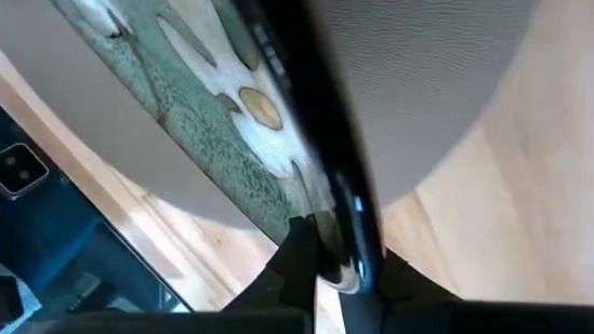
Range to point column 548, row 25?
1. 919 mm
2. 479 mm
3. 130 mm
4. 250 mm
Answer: 3
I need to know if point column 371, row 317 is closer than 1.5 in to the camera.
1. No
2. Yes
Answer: 1
